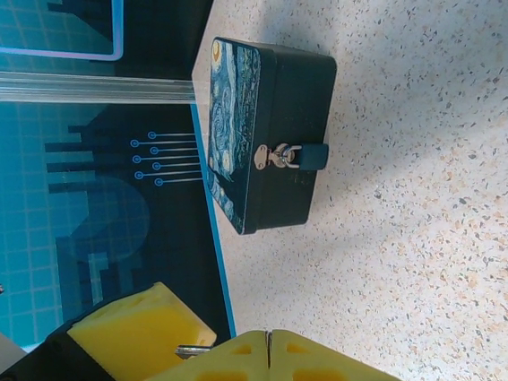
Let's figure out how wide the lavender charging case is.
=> This image doesn't seem to have a lavender charging case in it.
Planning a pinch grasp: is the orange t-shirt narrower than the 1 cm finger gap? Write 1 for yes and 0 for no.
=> This image doesn't seem to have an orange t-shirt in it.
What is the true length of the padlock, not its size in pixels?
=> 4.6 cm
